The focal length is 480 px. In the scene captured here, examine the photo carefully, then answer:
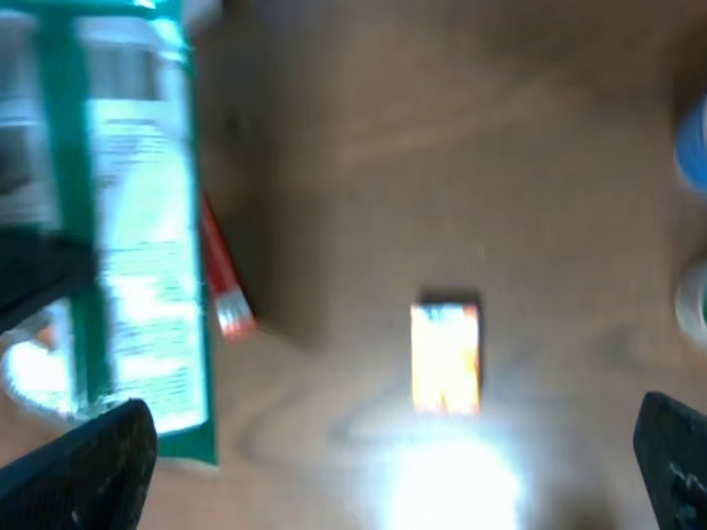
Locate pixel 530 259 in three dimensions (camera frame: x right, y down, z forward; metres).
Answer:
(0.143, -0.004, 0.375)

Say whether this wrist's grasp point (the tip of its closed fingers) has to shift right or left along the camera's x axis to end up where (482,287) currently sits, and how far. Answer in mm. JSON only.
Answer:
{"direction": "right", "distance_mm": 100}

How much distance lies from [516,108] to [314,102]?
181 mm

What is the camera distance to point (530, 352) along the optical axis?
1.219 feet

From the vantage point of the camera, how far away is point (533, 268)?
374 millimetres

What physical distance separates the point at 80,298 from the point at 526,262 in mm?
308

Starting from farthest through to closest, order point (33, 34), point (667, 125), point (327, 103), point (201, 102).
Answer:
point (201, 102) > point (327, 103) > point (667, 125) > point (33, 34)

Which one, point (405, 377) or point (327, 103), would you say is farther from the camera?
point (327, 103)

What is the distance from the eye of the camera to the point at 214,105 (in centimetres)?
48.0

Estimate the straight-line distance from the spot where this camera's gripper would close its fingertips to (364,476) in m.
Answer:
0.351

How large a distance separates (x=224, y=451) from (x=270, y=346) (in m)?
0.111

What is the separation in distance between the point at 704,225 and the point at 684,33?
0.149 metres

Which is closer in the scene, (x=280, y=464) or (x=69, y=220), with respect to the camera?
(x=69, y=220)

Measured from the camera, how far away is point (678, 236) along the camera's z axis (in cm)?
33.9

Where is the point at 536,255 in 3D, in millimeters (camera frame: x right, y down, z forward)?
(147, -8, 373)

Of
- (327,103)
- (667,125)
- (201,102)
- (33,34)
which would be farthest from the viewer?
(201,102)

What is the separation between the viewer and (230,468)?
0.457 meters

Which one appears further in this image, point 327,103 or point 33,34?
point 327,103

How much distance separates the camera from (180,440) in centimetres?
29.8

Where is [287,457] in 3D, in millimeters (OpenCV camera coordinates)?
(-58, 174, 438)

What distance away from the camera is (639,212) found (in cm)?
34.9

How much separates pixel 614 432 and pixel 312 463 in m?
0.253

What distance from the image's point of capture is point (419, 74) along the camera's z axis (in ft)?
1.351

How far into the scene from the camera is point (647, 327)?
0.344 meters

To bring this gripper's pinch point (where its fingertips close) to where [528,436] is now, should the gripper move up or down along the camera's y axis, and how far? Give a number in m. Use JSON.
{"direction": "down", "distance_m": 0.102}

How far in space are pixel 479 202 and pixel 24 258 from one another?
1.006ft

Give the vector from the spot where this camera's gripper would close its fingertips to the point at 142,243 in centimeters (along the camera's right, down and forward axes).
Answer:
(-12.5, -4.6, 18.2)
